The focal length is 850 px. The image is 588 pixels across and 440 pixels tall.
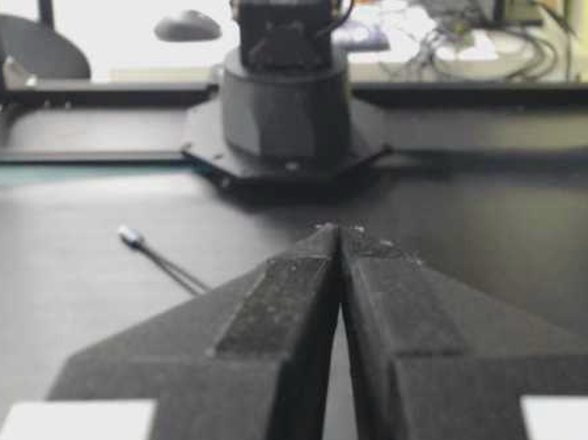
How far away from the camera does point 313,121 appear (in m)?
0.692

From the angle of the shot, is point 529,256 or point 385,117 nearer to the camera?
point 529,256

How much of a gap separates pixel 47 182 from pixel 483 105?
44.5 centimetres

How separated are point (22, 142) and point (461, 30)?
1.881 feet

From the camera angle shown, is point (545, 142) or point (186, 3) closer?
point (545, 142)

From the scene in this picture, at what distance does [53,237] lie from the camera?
0.698 m

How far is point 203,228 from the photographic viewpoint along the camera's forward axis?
2.312 feet

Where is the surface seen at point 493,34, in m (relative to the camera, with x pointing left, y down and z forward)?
(-0.259, -0.242, 1.099)

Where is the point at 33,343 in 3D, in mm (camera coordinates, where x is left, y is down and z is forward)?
(177, 84, 588)

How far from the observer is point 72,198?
2.461 ft

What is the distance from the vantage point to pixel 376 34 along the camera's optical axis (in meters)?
1.096

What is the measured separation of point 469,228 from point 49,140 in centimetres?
42.4

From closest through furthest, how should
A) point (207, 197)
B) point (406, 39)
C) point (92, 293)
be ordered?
point (92, 293) < point (207, 197) < point (406, 39)

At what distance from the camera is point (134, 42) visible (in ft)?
3.706

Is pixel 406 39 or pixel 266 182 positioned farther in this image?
pixel 406 39

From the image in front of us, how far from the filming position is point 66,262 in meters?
0.668

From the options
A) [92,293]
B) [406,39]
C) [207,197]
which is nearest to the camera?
[92,293]

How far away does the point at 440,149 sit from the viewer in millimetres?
810

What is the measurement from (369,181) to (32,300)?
0.306 metres

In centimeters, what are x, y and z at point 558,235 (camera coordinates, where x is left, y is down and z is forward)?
(-21.4, 1.2, 68.1)

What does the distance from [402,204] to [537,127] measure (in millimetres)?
209

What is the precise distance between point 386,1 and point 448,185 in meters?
0.535

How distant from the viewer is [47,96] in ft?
3.007
